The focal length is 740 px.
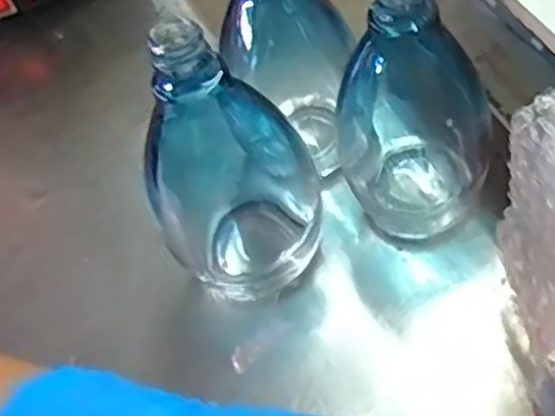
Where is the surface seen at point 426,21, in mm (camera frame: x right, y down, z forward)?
(61, -77, 294)

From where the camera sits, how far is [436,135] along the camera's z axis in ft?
1.34

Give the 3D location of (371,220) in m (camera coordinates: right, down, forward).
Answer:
(0.050, 0.006, 0.396)

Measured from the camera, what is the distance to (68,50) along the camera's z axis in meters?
0.56

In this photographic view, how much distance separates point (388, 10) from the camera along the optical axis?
0.29m

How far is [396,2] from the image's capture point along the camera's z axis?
288 millimetres

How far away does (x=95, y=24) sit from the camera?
0.57 metres

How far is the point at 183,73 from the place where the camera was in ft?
0.95

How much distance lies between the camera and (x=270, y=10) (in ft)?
1.16

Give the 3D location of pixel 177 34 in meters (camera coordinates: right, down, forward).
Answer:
(-0.037, -0.067, 0.289)

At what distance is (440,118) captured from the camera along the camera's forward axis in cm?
40.1

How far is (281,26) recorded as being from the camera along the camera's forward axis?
36.7 cm
